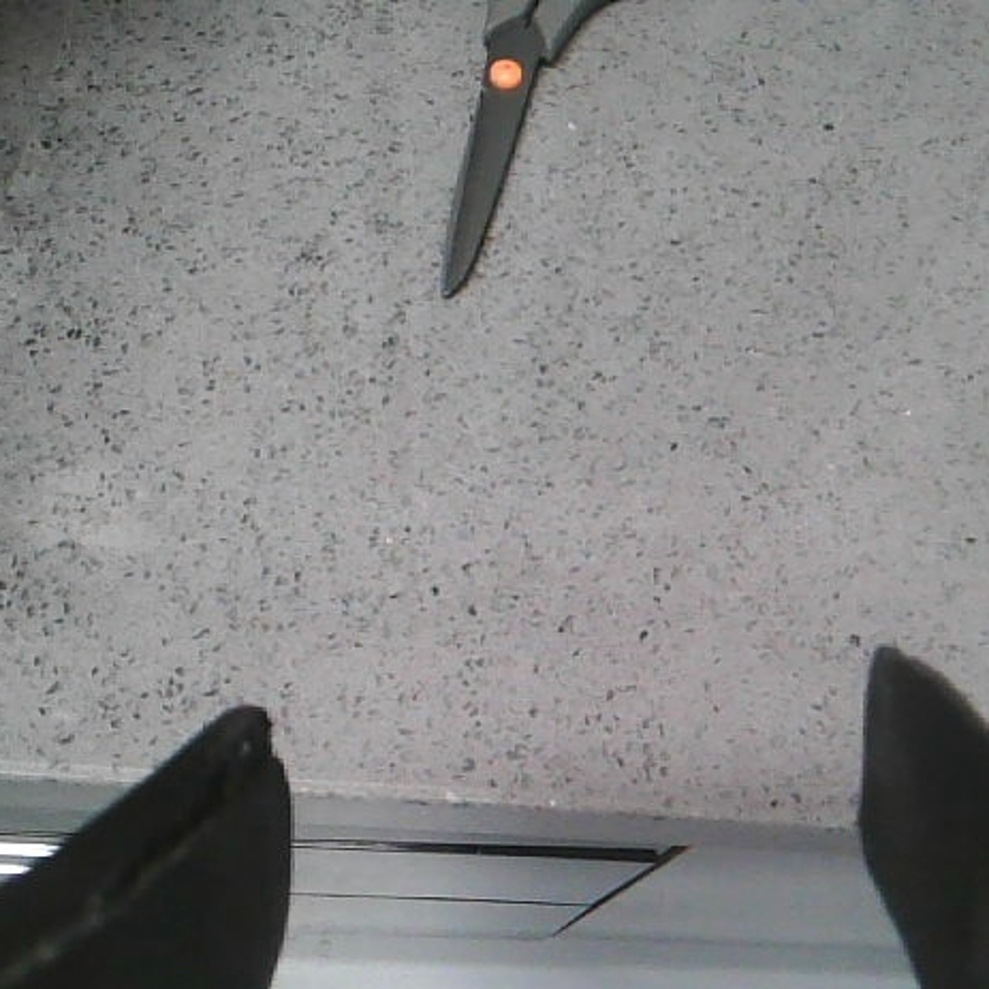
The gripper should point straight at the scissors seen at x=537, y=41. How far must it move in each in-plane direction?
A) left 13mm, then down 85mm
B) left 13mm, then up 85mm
B)

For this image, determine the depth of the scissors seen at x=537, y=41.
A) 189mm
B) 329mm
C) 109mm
B)

